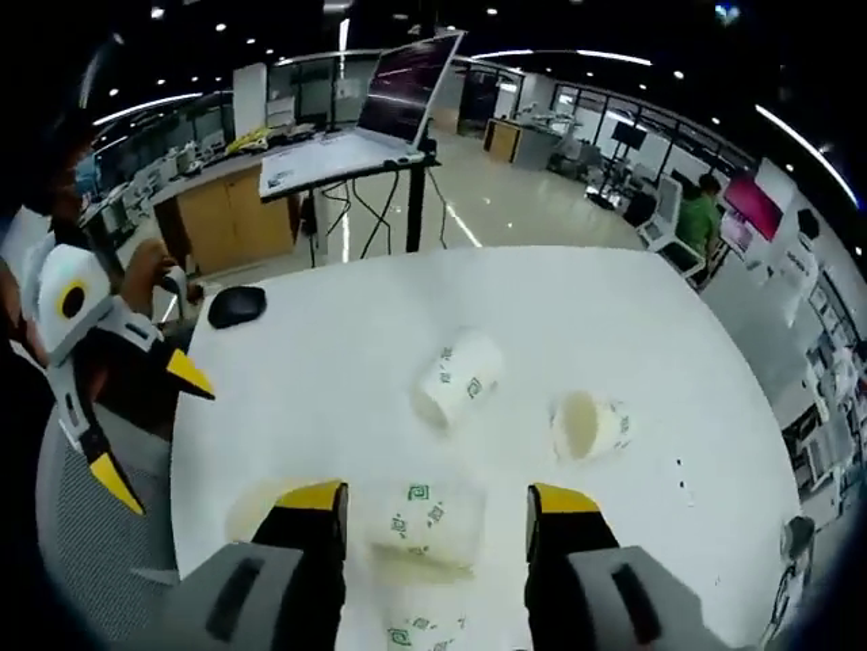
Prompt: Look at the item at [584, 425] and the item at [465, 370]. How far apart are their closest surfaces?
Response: 0.074 m

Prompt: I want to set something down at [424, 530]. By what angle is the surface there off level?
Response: 25 deg

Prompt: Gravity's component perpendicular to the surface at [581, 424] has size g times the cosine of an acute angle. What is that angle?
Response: 84 deg

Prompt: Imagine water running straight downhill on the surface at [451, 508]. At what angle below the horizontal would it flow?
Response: 11 deg

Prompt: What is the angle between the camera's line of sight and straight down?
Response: 43 deg

